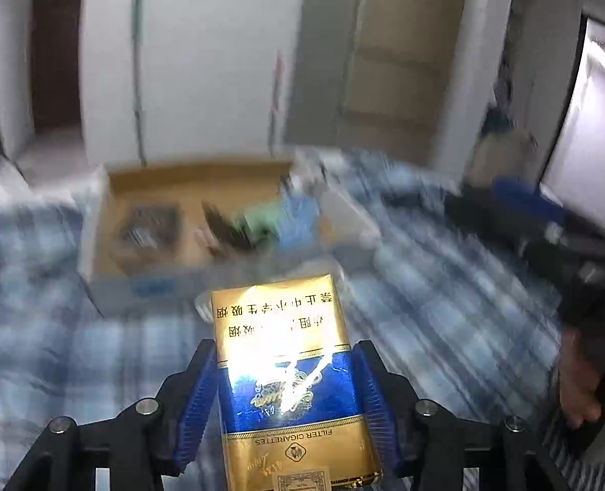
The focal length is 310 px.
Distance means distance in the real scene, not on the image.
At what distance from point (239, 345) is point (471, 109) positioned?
175.6 cm

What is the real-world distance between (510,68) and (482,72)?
1.119m

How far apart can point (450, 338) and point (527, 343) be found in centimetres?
9.8

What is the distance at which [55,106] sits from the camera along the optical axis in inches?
100.61

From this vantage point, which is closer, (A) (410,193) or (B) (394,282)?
(B) (394,282)

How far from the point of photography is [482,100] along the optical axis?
1367 millimetres

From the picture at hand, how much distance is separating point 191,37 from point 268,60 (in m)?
0.372

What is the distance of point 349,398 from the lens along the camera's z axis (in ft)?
0.337

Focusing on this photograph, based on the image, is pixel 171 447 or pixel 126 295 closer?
pixel 171 447

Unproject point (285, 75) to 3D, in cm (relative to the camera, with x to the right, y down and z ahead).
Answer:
(-7.1, -81.3, 132.8)

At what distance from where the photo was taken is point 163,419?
0.220ft

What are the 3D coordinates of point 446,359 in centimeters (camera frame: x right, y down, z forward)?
(11.4, 8.8, 21.5)

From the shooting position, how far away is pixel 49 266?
207 mm

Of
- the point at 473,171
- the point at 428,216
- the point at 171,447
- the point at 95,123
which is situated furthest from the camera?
the point at 473,171

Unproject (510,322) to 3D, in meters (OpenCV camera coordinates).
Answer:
(0.212, 0.073, 0.258)

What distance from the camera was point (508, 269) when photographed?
31.6cm

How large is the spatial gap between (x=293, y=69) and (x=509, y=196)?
4.536 ft

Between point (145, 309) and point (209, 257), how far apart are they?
6.8cm

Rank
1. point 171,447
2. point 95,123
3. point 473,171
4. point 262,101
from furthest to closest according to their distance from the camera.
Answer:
point 473,171
point 262,101
point 95,123
point 171,447

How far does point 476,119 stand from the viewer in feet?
4.734

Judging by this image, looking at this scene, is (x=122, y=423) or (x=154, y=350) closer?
(x=122, y=423)

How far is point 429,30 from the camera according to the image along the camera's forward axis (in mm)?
927

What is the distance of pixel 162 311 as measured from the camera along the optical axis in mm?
209
